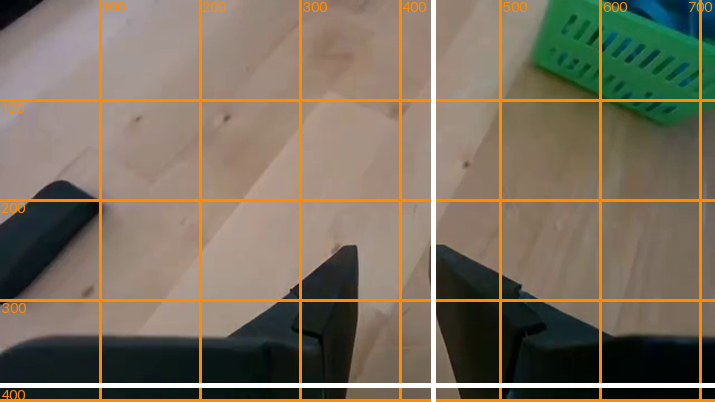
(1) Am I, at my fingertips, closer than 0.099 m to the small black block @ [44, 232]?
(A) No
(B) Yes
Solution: (A)
